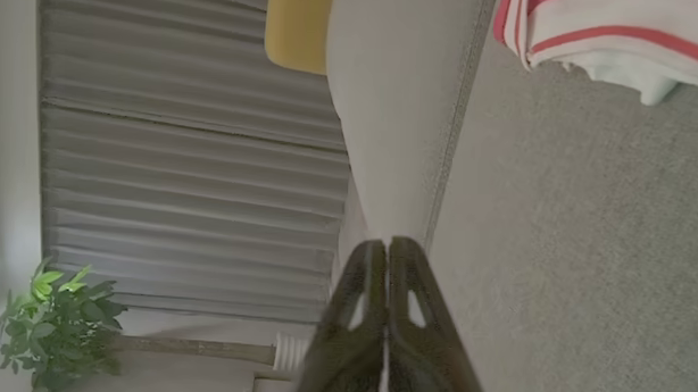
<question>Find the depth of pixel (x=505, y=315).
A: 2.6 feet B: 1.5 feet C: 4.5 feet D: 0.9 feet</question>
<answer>D</answer>
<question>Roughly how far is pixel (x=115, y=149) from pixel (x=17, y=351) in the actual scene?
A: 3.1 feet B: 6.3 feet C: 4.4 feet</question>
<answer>C</answer>
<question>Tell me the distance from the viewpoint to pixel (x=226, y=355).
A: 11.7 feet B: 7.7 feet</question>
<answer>A</answer>
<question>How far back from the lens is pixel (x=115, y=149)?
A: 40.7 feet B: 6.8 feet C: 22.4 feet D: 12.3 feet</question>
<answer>D</answer>
